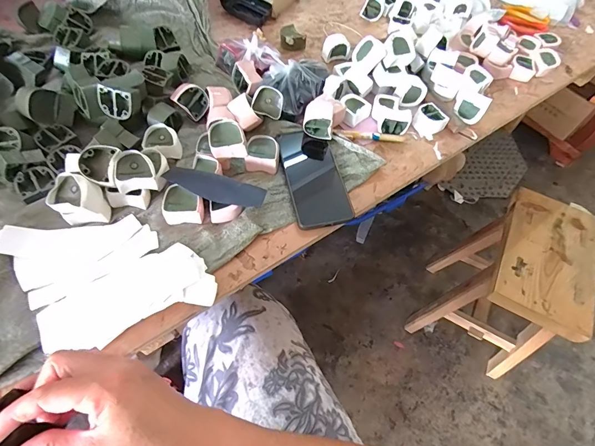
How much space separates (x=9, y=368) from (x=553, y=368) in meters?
1.32

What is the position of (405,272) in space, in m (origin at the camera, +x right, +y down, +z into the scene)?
(0.375, 0.172, 1.196)

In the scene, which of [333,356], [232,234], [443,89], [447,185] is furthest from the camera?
[447,185]

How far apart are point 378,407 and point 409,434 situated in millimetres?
100

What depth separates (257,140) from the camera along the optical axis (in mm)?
496

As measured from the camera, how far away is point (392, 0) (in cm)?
73.1

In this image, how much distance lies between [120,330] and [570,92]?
1.67 metres

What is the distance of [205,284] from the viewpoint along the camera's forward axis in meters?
0.40

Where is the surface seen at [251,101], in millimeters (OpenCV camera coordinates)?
(-67, -179, 505)

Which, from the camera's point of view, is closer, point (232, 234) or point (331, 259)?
point (232, 234)

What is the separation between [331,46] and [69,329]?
589mm

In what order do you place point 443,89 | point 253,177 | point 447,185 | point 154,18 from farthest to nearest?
point 447,185, point 154,18, point 443,89, point 253,177

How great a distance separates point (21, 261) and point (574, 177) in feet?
5.99

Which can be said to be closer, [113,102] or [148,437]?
[148,437]

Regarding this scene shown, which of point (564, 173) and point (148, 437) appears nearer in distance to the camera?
point (148, 437)

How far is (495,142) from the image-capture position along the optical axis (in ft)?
5.05

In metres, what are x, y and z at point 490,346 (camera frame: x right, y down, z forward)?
(0.594, 0.381, 1.057)

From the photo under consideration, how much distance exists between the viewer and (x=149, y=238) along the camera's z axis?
0.43m

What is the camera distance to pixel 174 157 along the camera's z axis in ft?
1.60

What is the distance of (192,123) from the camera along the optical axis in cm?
53.7

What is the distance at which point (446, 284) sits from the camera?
45.86 inches

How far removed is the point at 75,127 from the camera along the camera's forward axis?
51.7 centimetres

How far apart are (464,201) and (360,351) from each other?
73.7cm
